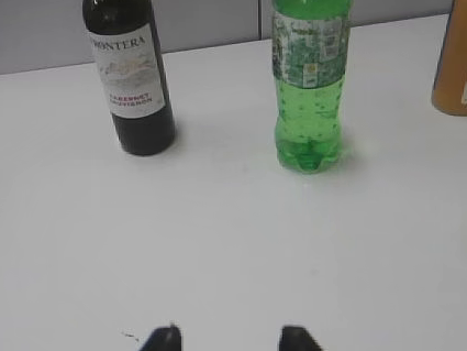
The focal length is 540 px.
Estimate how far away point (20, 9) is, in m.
0.649
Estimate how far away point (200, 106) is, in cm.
61.8
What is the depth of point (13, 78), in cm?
68.8
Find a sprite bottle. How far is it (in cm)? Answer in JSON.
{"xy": [310, 3], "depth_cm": 40.4}
